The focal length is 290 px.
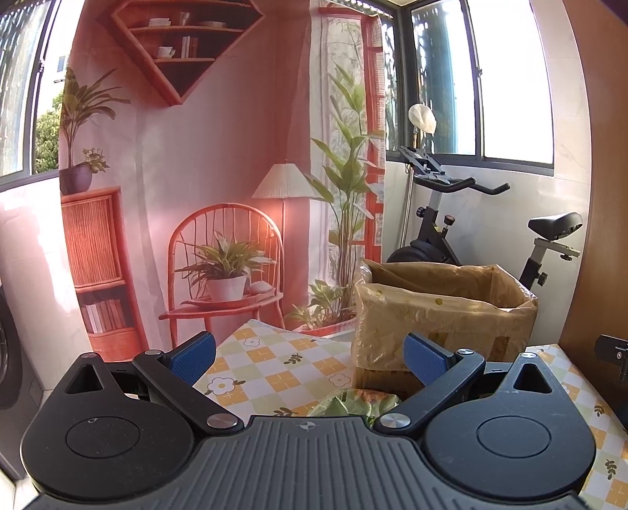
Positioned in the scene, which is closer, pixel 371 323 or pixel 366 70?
pixel 371 323

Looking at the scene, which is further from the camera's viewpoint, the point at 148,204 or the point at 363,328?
the point at 148,204

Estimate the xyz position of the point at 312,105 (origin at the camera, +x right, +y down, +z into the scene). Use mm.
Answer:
(15, -575, 950)

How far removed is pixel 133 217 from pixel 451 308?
0.840 metres

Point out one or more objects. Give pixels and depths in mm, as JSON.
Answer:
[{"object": "open cardboard box", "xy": [444, 314], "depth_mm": 383}, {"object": "green snack packet", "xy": [353, 402], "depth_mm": 362}, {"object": "checked flower cloth", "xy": [275, 373], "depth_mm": 578}]

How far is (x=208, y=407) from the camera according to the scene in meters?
0.065

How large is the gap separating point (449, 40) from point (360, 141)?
1236mm

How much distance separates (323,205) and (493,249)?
93.0 cm

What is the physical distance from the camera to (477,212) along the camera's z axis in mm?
1358

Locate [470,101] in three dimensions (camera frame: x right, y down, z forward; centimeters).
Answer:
(96.8, -97.8, 136.2)

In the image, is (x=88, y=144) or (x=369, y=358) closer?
(x=369, y=358)

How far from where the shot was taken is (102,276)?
741 millimetres

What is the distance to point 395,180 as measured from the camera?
1.653 m

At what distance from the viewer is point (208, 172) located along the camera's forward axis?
2.755ft

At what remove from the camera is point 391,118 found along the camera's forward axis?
1740 mm

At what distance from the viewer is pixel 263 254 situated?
1.012 m

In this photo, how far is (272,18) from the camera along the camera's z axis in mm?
766

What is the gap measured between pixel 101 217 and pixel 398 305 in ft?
2.692
